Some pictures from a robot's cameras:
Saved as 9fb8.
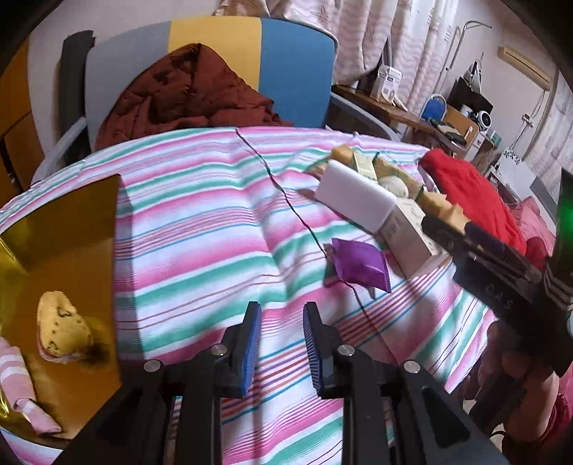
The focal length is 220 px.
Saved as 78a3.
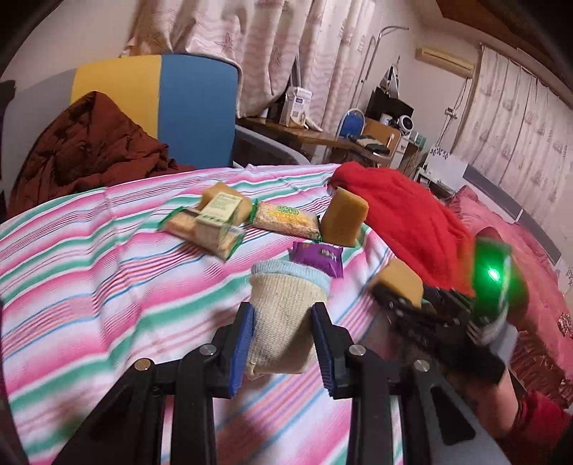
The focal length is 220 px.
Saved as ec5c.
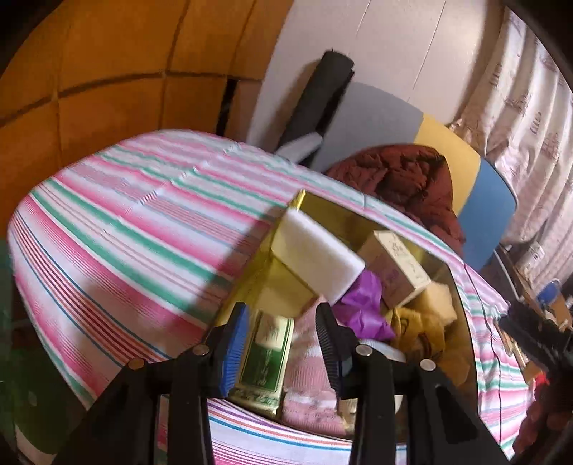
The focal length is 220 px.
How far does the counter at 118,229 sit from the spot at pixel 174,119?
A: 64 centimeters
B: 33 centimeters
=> A
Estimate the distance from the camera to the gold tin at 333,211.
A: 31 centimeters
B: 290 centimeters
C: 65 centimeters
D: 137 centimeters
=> A
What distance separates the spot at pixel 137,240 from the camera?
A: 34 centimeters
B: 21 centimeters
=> B
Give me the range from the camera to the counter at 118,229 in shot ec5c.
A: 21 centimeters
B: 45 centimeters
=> A
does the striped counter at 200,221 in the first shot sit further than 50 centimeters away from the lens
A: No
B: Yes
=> A
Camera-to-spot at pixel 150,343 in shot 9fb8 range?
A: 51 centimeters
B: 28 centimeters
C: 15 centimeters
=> C
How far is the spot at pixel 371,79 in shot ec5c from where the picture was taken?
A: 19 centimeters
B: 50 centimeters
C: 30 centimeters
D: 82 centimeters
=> D
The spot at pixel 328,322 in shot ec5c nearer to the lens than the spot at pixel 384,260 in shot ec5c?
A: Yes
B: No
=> A
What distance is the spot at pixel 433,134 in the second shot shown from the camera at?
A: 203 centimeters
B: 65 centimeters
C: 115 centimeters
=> A
